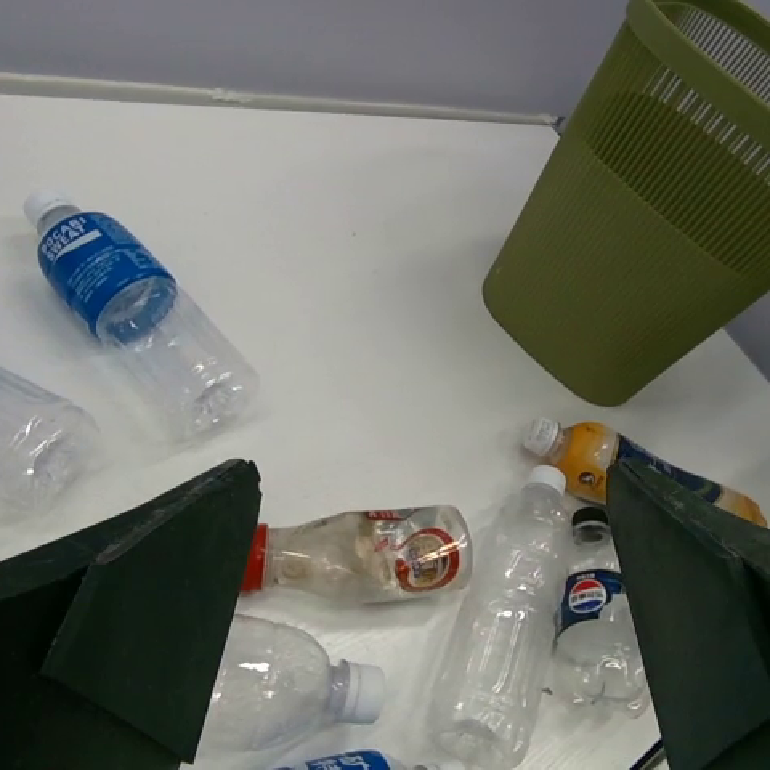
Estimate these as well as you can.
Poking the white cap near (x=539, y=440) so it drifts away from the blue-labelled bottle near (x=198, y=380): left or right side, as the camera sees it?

left

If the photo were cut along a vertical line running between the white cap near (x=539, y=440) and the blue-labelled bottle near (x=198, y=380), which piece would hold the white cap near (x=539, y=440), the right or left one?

right

